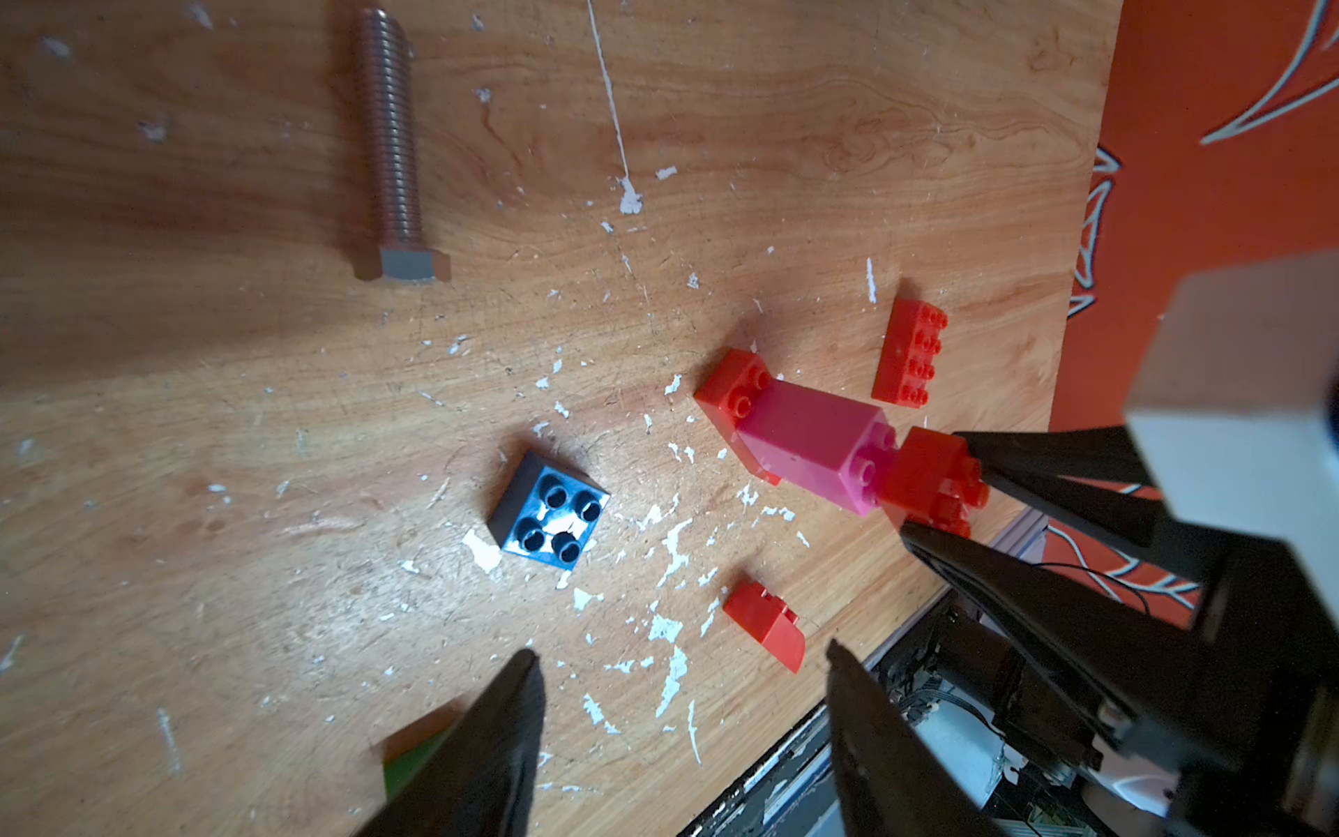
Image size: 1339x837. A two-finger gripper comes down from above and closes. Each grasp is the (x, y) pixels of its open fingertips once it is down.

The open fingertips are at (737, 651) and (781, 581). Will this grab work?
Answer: Yes

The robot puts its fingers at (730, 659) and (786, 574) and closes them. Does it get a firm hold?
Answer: Yes

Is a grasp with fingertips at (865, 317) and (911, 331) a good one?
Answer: No

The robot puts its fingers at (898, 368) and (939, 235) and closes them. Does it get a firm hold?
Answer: No

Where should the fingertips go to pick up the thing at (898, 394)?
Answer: [[877, 420], [918, 286]]

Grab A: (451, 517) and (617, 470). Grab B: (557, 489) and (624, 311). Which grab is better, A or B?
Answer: A

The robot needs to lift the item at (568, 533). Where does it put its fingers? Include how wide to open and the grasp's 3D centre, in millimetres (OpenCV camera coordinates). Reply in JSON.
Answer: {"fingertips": [[483, 481], [598, 525]], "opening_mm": 54, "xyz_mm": [-51, 37, 185]}

